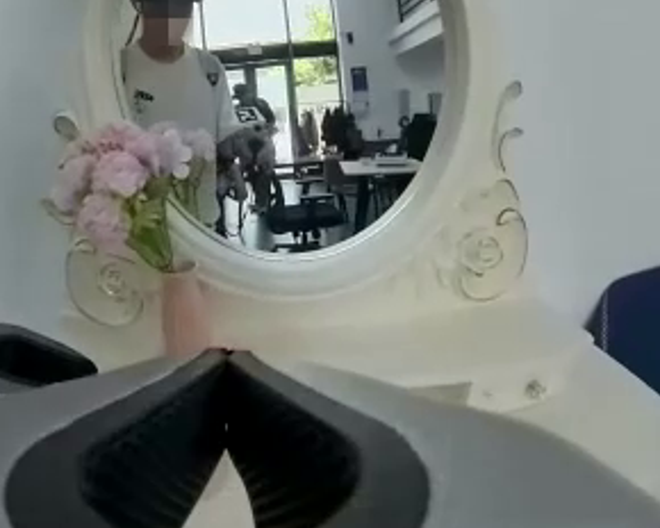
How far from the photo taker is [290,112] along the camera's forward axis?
1.360 ft

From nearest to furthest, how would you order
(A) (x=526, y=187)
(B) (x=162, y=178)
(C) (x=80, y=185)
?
(C) (x=80, y=185) → (B) (x=162, y=178) → (A) (x=526, y=187)

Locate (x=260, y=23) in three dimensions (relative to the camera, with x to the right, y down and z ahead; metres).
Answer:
(-0.073, -0.298, 0.357)

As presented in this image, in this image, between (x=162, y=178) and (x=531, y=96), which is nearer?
(x=162, y=178)

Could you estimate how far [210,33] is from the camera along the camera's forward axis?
1.134ft

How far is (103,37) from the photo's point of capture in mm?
290

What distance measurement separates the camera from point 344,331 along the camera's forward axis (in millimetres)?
494

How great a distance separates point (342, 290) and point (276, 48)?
1.074ft

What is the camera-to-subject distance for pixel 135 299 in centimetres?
41.3

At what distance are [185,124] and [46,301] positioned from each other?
0.354 meters

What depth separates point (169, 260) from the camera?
0.347m

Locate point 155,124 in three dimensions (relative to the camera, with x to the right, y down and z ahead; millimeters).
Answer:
(-208, -169, 357)

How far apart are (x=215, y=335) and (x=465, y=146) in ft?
1.343

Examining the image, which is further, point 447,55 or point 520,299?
point 520,299

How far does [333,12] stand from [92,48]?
1.035 ft

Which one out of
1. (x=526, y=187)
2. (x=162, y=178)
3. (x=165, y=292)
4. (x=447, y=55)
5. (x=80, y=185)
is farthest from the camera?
(x=526, y=187)

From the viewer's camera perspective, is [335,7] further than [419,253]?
No

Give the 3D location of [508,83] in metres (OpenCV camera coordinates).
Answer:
(0.246, -0.221, 0.411)

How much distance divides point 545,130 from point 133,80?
564 mm

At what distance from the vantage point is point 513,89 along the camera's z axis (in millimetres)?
416

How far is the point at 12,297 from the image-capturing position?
0.407m

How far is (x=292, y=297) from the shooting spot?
46.0cm

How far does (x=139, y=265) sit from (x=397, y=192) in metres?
0.360
